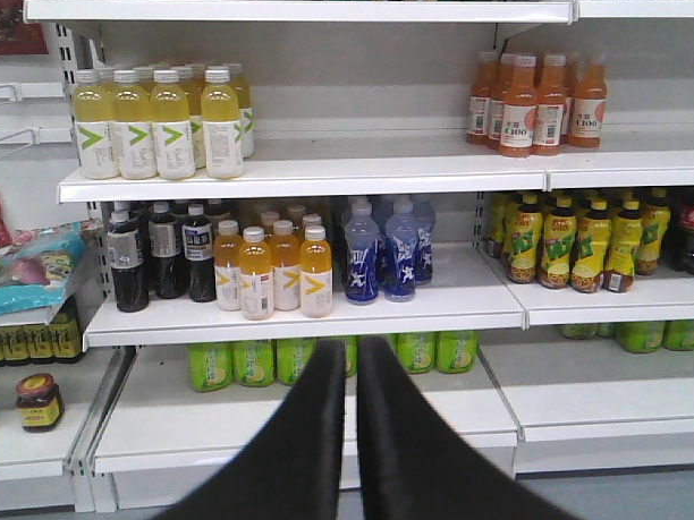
Q1. For this image, determine the depth of pixel column 387, row 51.
A1. Close to 1.25 metres.

Q2. Could you estimate how far pixel column 525, row 437 is from the camera?
A2. About 1.22 metres.

Q3. What distance separates pixel column 98, row 239 from the camera?
A3. Close to 1.31 metres.

Q4. How far is pixel column 380, row 298 from pixel column 387, row 51?
A4. Close to 0.55 metres.

Q5. Let me know the depth of pixel column 133, row 388.
A5. Around 1.35 metres.

Q6. Need to know the nearer one: pixel column 380, row 298 or pixel column 253, row 180.
A6. The closer one is pixel column 253, row 180.

Q7. Compute the norm of the vector from pixel column 133, row 388 to pixel column 525, row 437.
A7. 0.90 metres

